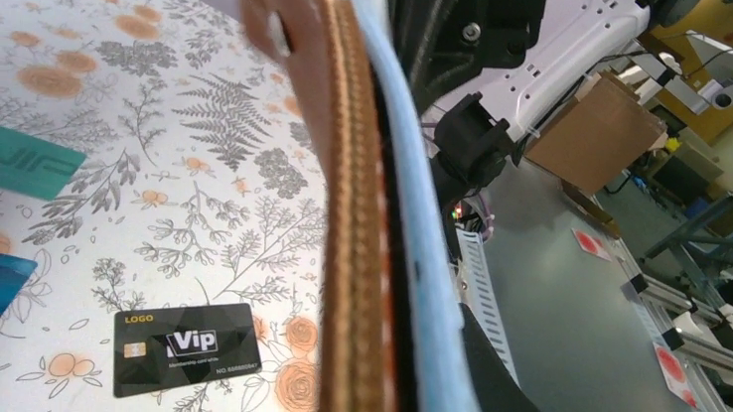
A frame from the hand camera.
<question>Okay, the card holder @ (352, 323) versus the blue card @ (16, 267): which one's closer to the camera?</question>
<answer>the card holder</answer>
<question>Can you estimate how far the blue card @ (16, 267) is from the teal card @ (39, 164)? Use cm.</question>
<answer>8.7 centimetres</answer>
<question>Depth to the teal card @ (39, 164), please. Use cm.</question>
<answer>30.5 centimetres</answer>
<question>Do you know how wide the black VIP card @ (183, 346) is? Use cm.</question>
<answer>5.1 centimetres</answer>
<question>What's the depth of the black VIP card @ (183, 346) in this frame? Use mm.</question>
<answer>277 millimetres</answer>
